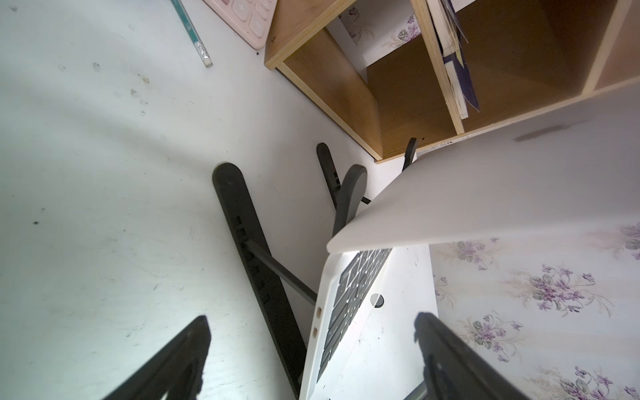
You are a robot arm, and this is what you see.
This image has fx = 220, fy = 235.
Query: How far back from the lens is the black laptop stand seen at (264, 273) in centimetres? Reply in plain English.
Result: The distance from the camera to the black laptop stand seen at (264, 273) is 21.2cm.
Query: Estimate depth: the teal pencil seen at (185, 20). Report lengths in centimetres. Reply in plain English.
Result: Along the camera's viewing axis, the teal pencil seen at (185, 20) is 20.2cm out.
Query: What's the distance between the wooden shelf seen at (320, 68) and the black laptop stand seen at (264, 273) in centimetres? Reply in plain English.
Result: A string stretched from the wooden shelf seen at (320, 68) to the black laptop stand seen at (264, 273) would measure 29.0cm.
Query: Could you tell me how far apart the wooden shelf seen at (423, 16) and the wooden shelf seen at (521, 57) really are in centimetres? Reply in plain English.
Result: The actual distance between the wooden shelf seen at (423, 16) and the wooden shelf seen at (521, 57) is close to 28.0cm.
